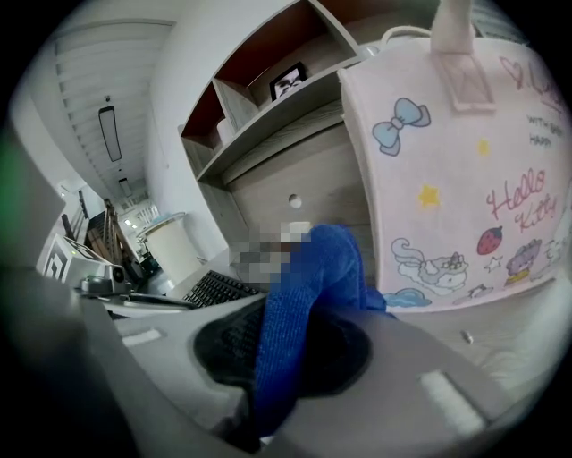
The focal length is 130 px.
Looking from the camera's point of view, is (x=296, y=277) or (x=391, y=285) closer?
(x=296, y=277)

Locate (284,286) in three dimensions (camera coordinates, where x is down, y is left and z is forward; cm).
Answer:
(3.5, 0.2, 7.9)

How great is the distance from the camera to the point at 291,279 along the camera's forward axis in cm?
8.1

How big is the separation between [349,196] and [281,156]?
244mm

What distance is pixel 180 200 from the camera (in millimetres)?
1253

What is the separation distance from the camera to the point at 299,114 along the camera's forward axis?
0.271 metres

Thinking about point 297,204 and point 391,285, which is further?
point 297,204

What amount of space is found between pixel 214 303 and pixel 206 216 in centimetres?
98.3

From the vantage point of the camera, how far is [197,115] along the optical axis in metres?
0.347

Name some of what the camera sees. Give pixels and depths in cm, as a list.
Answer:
- blue microfibre cloth (304, 295): 7.2 cm

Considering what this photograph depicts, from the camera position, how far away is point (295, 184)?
42.5cm

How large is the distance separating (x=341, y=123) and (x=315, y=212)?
0.266 m

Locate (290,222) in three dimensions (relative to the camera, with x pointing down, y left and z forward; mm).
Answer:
(-27, -9, 512)

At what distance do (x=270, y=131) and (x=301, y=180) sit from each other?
0.556 feet

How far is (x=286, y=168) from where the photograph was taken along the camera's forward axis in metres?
0.412

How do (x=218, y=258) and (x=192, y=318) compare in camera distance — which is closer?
(x=192, y=318)

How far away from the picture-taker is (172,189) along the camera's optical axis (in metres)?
1.252

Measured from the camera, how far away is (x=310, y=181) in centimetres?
39.4
